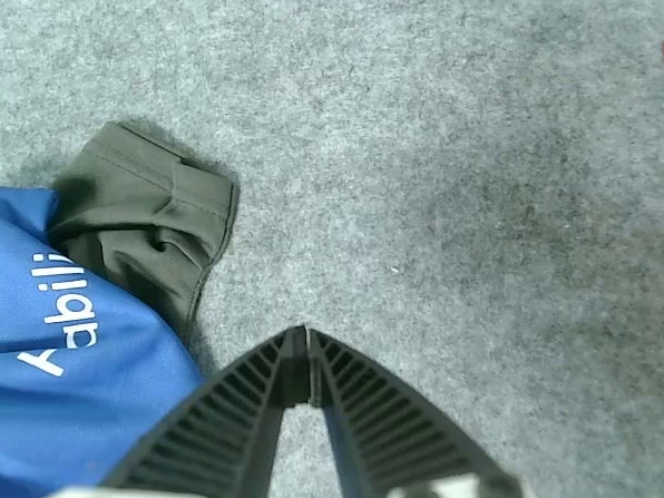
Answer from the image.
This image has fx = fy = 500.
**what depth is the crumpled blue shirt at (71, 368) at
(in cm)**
20.1cm

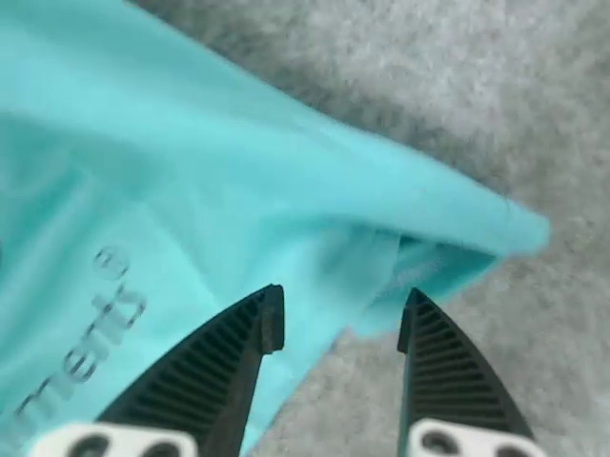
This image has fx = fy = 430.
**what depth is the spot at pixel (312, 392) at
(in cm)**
18.4cm

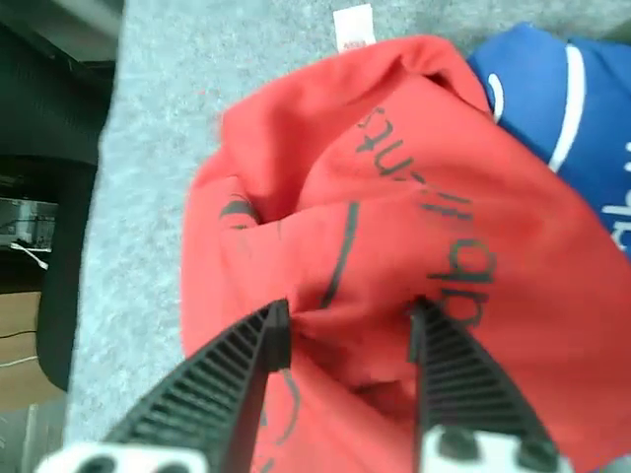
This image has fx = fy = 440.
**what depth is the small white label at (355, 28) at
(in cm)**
23.3cm

